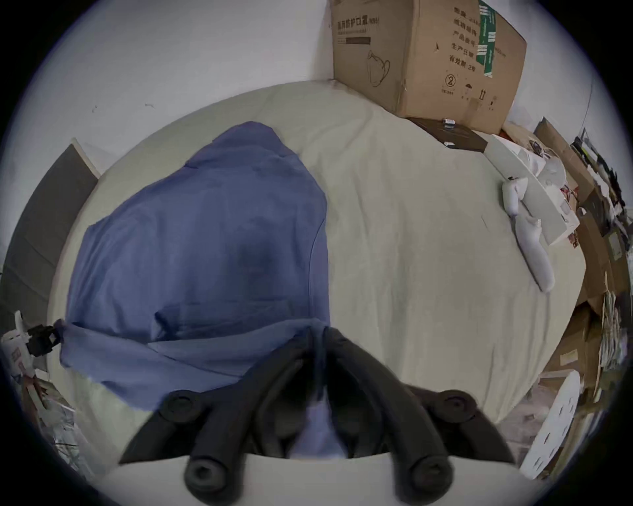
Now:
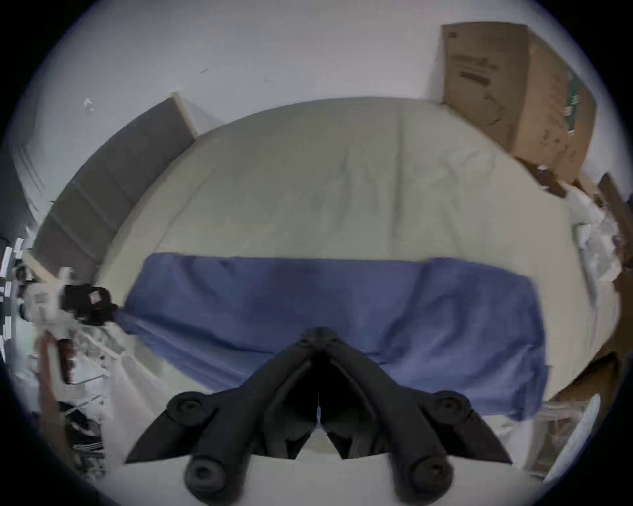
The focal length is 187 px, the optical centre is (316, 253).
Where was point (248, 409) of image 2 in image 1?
on the gripper
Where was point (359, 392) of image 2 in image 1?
on the gripper
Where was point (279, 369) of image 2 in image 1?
on the gripper
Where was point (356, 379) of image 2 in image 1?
on the gripper
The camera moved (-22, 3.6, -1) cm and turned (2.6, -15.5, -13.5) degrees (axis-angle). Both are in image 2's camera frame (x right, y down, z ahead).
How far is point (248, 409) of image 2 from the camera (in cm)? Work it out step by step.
Same point in image 1: it moves with the camera, so can't triangulate
Estimated depth ~ 4.2 cm
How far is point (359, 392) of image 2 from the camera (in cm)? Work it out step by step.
Same point in image 1: it moves with the camera, so can't triangulate
Estimated depth ~ 5.3 cm
